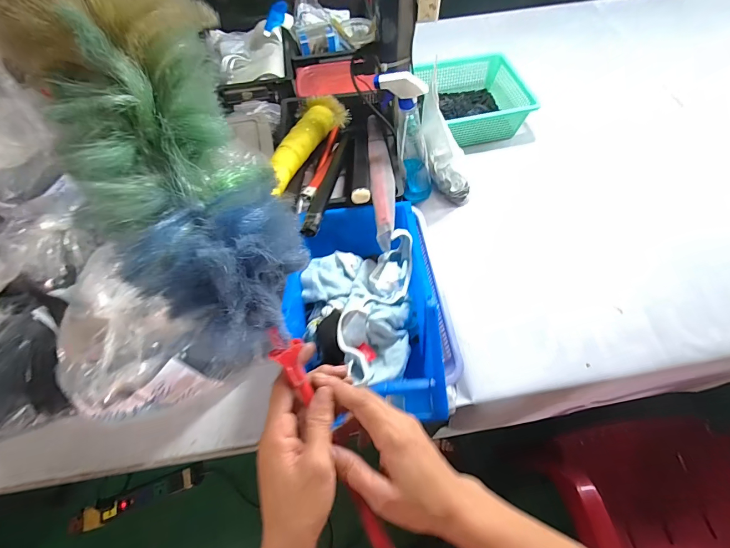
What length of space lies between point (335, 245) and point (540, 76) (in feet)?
4.08

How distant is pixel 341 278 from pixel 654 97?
1.29 m

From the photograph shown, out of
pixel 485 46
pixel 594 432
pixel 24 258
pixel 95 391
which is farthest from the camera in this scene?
pixel 485 46

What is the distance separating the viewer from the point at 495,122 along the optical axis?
869 millimetres

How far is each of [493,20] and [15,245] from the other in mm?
1509

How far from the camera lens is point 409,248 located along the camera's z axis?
546mm

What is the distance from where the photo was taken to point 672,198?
107.6cm

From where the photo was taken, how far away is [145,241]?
0.743ft

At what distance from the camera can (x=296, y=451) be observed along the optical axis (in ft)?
0.83

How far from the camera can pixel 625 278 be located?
2.318 feet

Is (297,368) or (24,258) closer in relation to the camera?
(297,368)

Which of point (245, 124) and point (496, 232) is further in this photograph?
point (496, 232)

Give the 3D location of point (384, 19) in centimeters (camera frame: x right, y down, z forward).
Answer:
(3.3, -44.5, 61.0)

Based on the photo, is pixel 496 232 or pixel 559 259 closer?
pixel 559 259

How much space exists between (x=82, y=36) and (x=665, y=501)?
4.151ft

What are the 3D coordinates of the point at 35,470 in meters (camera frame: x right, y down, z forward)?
(-0.534, 0.317, 0.566)

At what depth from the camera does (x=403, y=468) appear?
25.5 cm

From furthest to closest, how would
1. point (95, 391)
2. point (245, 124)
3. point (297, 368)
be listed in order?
point (245, 124) > point (95, 391) > point (297, 368)

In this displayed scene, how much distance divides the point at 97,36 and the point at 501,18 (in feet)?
4.73

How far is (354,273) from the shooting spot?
576 mm

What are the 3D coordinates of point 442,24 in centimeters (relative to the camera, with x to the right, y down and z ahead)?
(29.2, -93.3, 130.9)

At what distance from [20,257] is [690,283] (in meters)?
1.24

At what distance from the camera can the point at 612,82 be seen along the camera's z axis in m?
1.26
